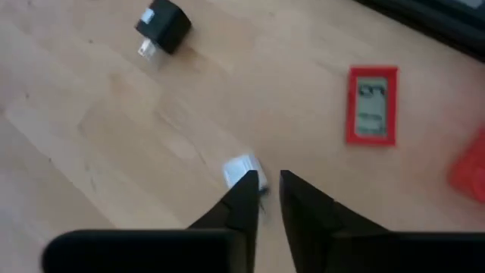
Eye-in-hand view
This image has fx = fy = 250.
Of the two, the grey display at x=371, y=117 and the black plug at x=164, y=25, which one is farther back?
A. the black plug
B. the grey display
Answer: A
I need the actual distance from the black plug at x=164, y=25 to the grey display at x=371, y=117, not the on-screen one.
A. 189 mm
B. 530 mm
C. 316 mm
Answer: A
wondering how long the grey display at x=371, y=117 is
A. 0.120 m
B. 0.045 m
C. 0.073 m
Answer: B
